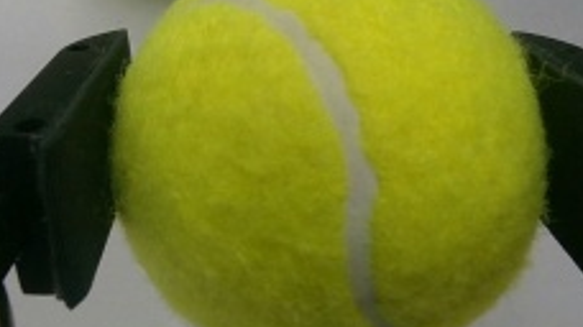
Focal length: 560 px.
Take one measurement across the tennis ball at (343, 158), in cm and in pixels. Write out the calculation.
True size: about 6.5 cm
Opposite edges: (113, 158), (543, 158)
Apparent size = 543 - 113 = 430 px
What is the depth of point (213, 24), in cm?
7.8
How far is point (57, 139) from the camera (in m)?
0.075
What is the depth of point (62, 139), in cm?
7.7
